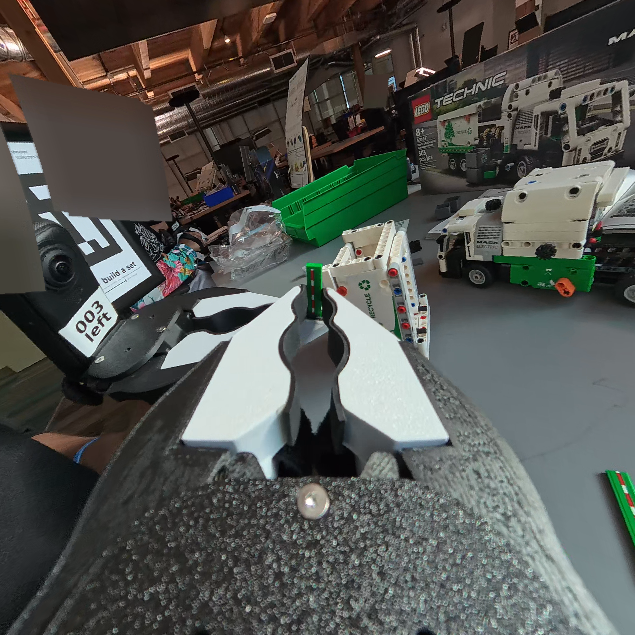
> Which is closer to where the photo was taken from, point x=295, y=432 or point x=93, y=370?
Point x=295, y=432
> How far from the camera would you say point x=621, y=472 is?
13.8 centimeters
> How far is point x=295, y=432 away from point x=590, y=588?
15.4 centimeters
> If you stretched a string from point x=621, y=472 straight to point x=620, y=106, how long would it be?
45.2 centimeters
> Estimate the distance between the camera and point x=620, y=106.
33.2 centimeters
> Compute the norm of the vector from point x=536, y=333 to point x=137, y=44.
662.4 centimeters
